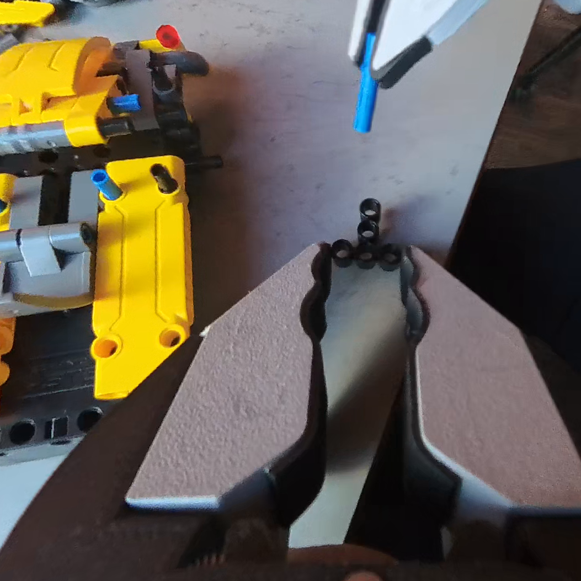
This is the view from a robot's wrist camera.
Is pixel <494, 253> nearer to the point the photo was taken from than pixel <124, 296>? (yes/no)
No.
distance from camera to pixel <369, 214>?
15.6 cm.
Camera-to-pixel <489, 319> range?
9.2 cm.
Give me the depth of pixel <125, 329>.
12.8 cm.
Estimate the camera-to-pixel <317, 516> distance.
13.0 cm.
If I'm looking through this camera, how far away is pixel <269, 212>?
17.2 cm.
